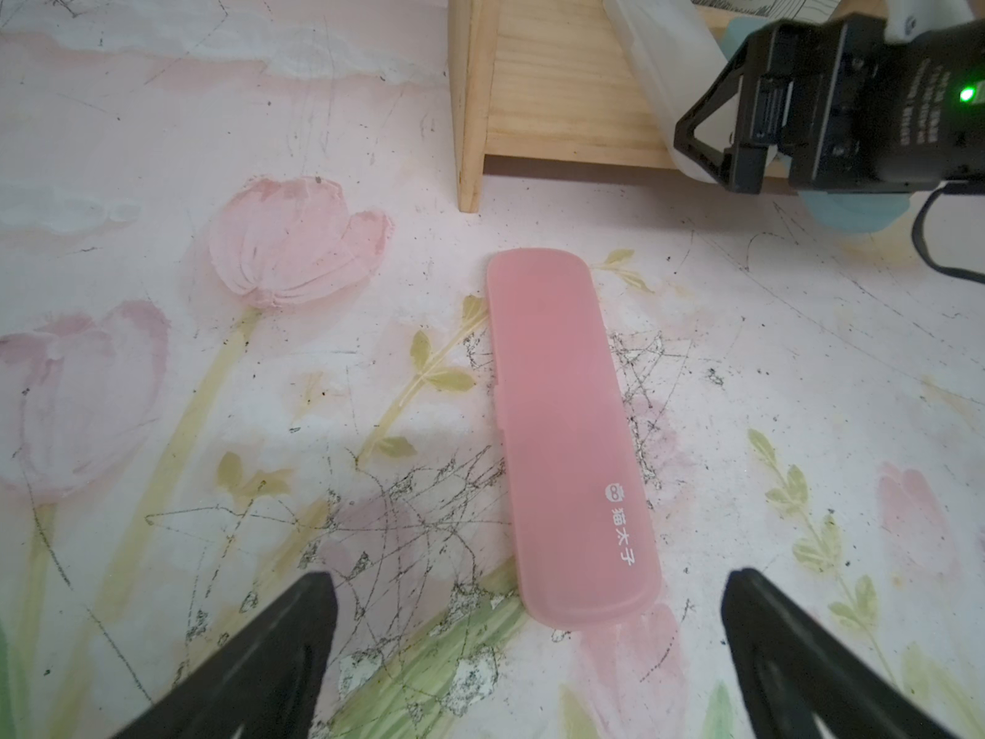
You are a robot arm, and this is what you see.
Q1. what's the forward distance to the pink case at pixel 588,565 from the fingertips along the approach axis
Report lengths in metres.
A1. About 0.080m

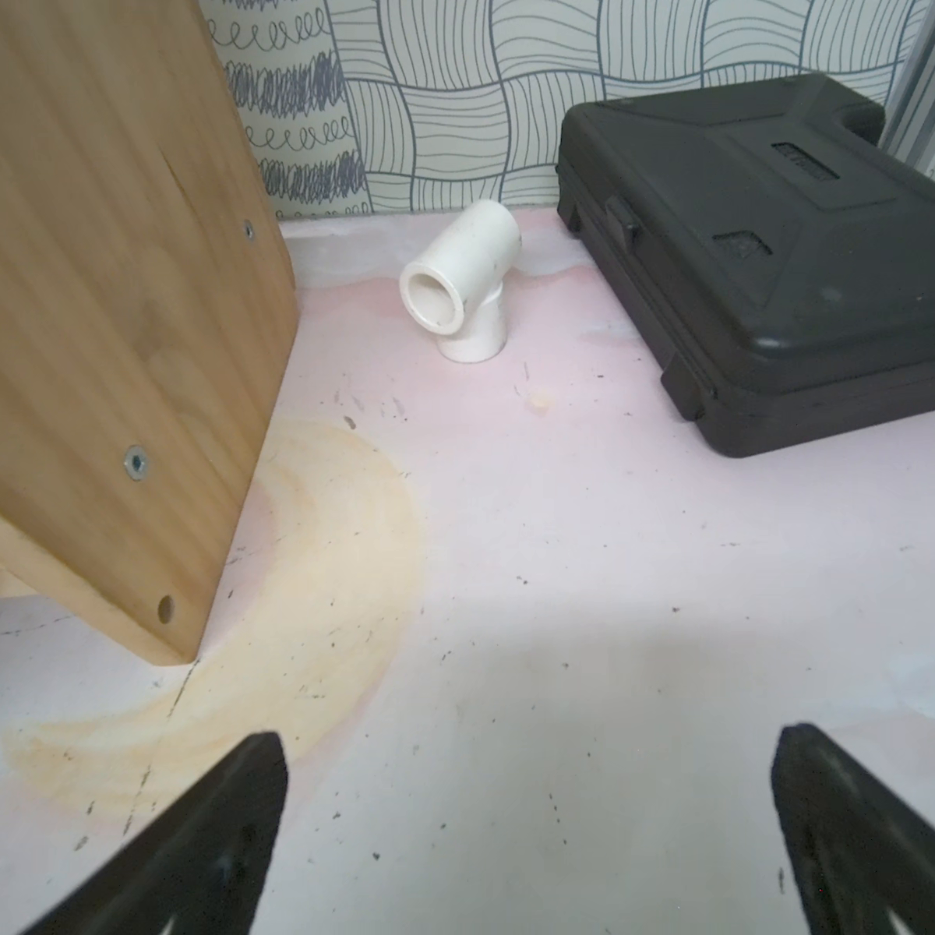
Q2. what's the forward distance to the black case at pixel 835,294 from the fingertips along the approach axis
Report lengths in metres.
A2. About 0.139m

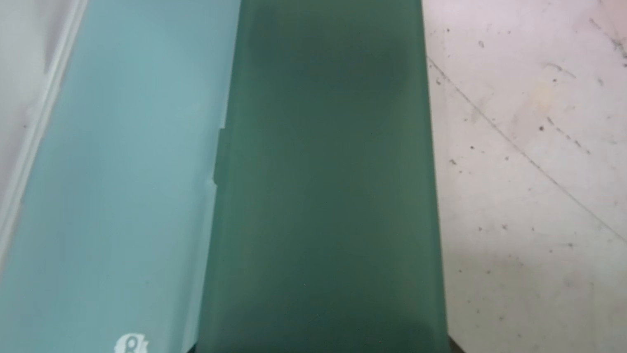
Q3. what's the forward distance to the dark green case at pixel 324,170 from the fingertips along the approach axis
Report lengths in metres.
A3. About 0.020m

